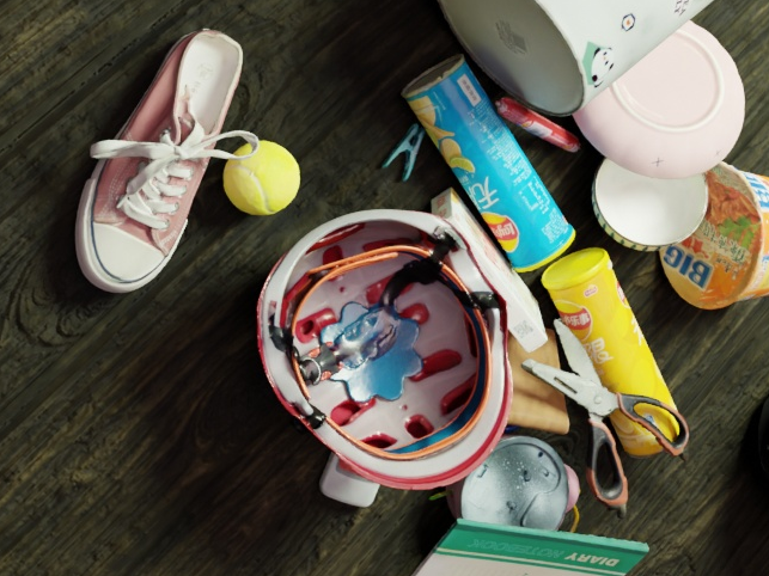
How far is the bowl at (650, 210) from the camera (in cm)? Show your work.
Opposite edges: (592, 201), (708, 201)
True span parallel to the image plane ~ 11.9 cm
Span in pixels = 708 - 592 = 116 px
Focal length ~ 1100 px
Depth = focal length * true span / span in pixels = 1100 * 11.9 / 116 = 112.8 cm
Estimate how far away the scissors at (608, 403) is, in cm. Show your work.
Opposite edges: (553, 330), (689, 434)
True span parallel to the image plane ~ 16.5 cm
Span in pixels = sqrt((689 - 553)**2 + (434 - 330)**2) = 171 px
Depth = focal length * true span / span in pixels = 1100 * 16.5 / 171 = 106.1 cm
